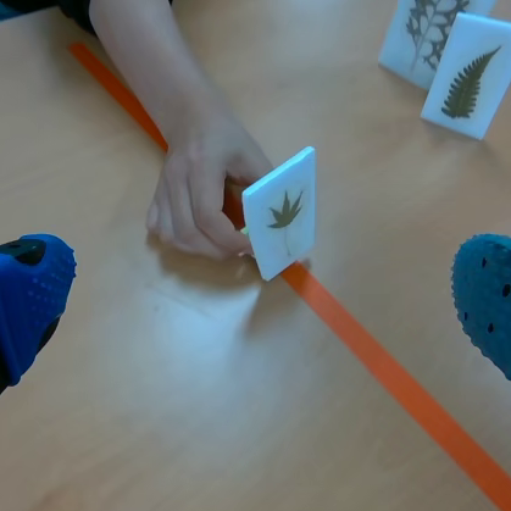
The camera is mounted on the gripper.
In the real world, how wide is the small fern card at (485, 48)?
Roughly 6.3 cm.
